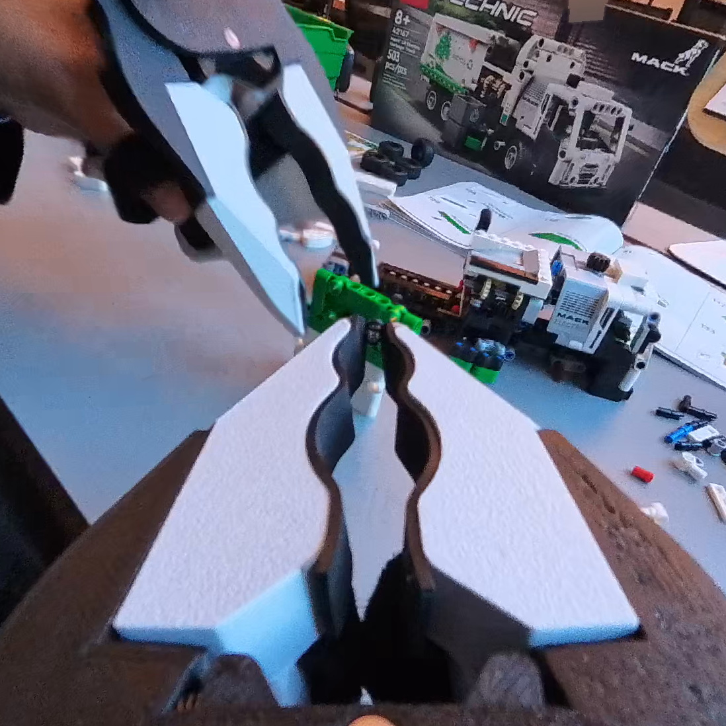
**Question:** Guess how far the half-built white truck located at 557,299 is from the lens.
**Answer:** 32.0 cm.

**Question:** Q: distance between the half-built white truck located at 557,299 and the point at 652,590?
**Answer:** 27.6 cm.

**Question:** So how far is the point at 579,161 from the point at 262,57?
**Answer:** 48.0 cm.

**Question:** which one is more distant the point at 262,57 or the point at 182,629
**Answer:** The point at 262,57.

**Question:** Which is farther away in this picture, the point at 112,84 or the point at 652,590?
**Answer:** The point at 112,84.

